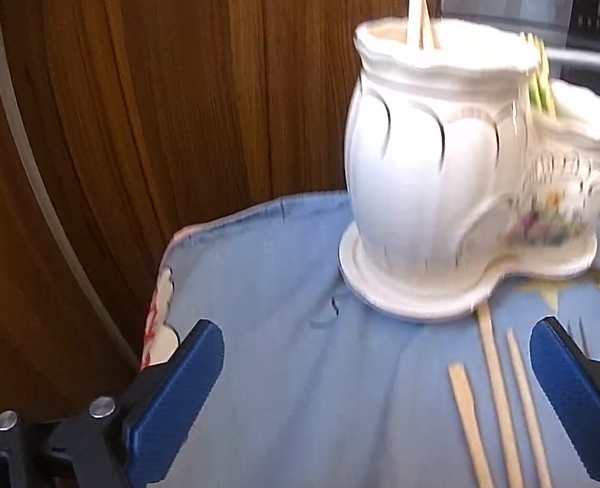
### The point at [151, 77] vs the blue cloth at [314, 438]: is the first one farther from the camera? (yes/no)
Yes

### Quick one: the white two-cup ceramic holder at [461, 183] nearer the lens than the point at [544, 34]? (yes/no)
Yes

### Estimate the camera's range to the point at [231, 428]. Reply in plain English.
Approximately 0.176 m.

